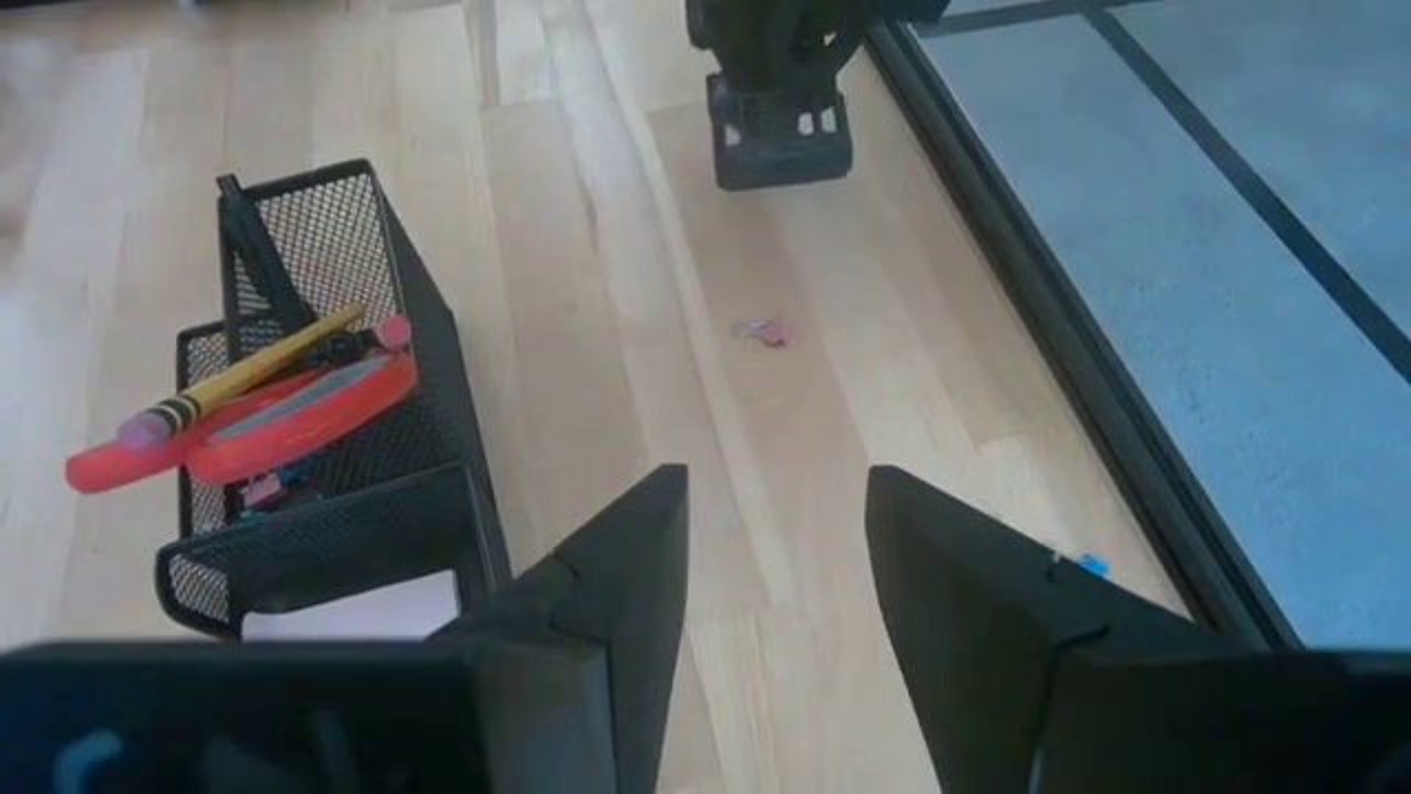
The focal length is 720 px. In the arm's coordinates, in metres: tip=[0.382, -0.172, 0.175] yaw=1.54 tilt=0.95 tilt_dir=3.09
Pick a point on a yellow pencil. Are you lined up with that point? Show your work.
Yellow pencil: pixel (254, 373)
Going straight down, the gripper lands at: (718, 716)
Gap right in the image: about -0.128 m
Gap up in the image: about 0.062 m
Image right, in the arm's axes = (cos(yaw), sin(yaw)) = (cos(1.54), sin(1.54)) = (0.031, 1.000)
Image up, in the arm's axes = (-sin(yaw), cos(yaw)) = (-1.000, 0.031)
Move = gap right * image right + gap up * image up = -0.128 * (0.031, 1.000) + 0.062 * (-1.000, 0.031) = (-0.066, -0.126) m
New position = tip + move = (0.382, -0.172) + (-0.066, -0.126) = (0.316, -0.298) m
Length of the move = sqrt((-0.066)^2 + (-0.126)^2) = 0.142 m
Lined up (within 0.02 m)? 0.142 >= 0.02, so no
